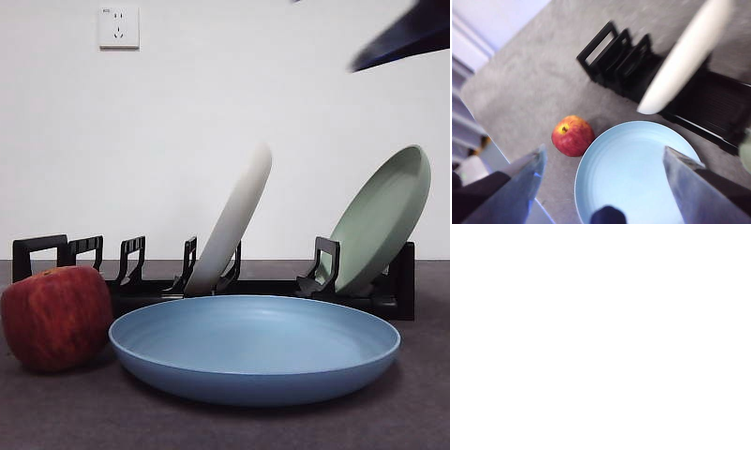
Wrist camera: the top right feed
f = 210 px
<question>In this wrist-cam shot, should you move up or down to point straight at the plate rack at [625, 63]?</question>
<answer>up</answer>
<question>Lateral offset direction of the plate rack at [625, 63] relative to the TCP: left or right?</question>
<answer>right</answer>
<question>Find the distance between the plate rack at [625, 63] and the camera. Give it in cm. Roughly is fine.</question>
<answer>39</answer>
